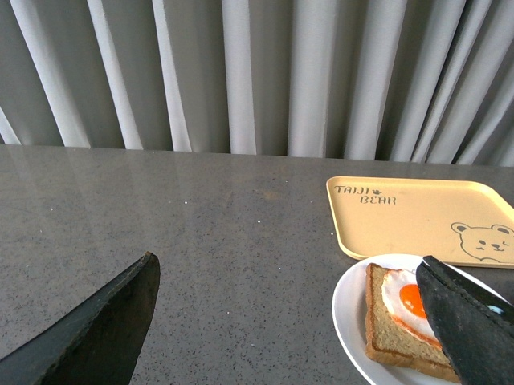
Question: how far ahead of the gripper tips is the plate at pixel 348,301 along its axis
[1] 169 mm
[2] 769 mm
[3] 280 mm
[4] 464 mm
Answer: 1

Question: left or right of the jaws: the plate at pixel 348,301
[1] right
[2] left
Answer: 1

